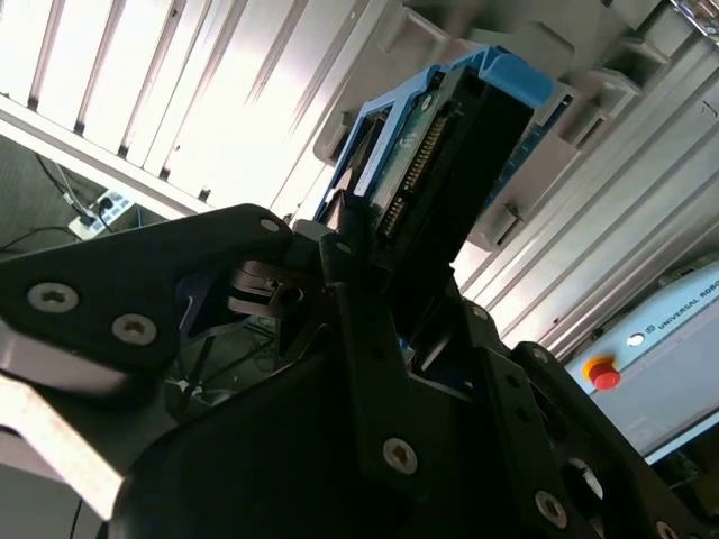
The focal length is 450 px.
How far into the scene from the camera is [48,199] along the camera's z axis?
1.327 m

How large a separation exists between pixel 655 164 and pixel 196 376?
1.193 metres

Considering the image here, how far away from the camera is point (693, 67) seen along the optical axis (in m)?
0.370

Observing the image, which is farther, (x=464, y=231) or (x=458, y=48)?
(x=458, y=48)

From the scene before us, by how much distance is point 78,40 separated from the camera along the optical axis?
14.20 inches

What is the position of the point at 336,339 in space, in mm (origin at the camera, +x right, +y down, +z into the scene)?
(-4, 14, 85)

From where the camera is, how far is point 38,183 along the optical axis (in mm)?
1302

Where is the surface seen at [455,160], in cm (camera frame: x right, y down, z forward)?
(2.4, -2.7, 11.1)

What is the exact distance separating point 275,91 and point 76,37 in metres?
0.164

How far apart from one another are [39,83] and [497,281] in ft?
1.537

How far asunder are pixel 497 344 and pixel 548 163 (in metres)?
0.342

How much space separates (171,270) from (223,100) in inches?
13.60

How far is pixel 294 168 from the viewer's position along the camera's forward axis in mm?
417

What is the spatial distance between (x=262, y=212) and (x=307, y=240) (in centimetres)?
1.4

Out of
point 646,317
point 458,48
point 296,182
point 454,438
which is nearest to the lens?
point 454,438

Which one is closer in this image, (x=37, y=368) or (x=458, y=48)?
(x=37, y=368)

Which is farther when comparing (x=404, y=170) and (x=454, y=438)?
(x=404, y=170)

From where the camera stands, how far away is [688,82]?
37.5 centimetres

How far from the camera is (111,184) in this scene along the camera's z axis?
422mm

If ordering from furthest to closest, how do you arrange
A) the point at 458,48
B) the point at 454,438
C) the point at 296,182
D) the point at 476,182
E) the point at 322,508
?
1. the point at 296,182
2. the point at 458,48
3. the point at 476,182
4. the point at 454,438
5. the point at 322,508

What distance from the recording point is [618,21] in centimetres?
35.0

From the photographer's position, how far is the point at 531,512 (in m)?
0.066

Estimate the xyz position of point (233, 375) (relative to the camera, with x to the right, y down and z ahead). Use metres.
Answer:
(-0.469, 0.408, 1.680)
